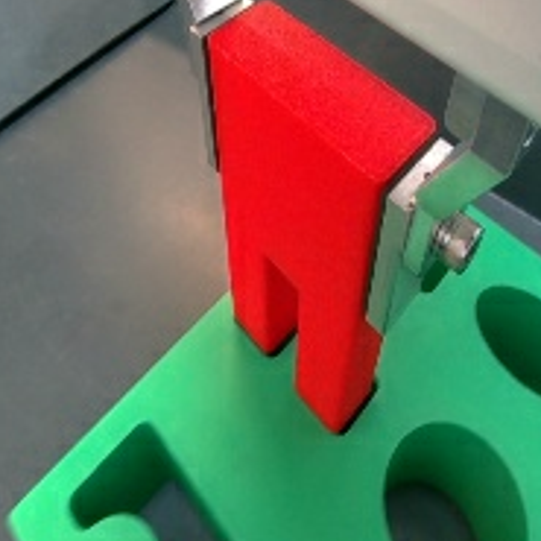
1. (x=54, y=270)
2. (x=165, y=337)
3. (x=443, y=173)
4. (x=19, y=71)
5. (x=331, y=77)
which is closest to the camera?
(x=443, y=173)

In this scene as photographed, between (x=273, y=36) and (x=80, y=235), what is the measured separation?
21.9 centimetres

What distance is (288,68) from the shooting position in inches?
4.82

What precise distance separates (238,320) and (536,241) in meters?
0.206

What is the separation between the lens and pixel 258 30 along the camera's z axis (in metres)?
0.131

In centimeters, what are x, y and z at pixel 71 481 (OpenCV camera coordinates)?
(-7.7, 6.1, 17.4)

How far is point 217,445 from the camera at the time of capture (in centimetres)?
17.9

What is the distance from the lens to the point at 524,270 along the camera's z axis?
0.215 m

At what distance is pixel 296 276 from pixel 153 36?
1.106 ft

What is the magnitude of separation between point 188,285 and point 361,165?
192 mm

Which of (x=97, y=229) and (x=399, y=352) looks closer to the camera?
(x=399, y=352)

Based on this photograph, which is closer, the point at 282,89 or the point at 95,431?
the point at 282,89

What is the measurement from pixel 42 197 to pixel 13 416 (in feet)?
0.420

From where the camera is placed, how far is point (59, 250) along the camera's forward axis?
30.0 centimetres

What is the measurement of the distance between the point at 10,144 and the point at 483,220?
0.335 meters

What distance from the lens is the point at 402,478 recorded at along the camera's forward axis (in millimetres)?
209

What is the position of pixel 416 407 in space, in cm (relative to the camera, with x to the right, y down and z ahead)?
(6.0, 4.2, 18.3)

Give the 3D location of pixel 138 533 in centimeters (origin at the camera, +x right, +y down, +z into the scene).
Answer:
(-4.8, 7.2, 16.4)

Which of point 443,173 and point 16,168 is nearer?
point 443,173

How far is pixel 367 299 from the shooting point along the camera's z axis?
0.431 feet

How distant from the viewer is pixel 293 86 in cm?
11.9

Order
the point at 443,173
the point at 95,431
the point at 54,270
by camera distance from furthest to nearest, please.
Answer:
the point at 54,270
the point at 95,431
the point at 443,173

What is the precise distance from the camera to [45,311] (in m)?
0.277
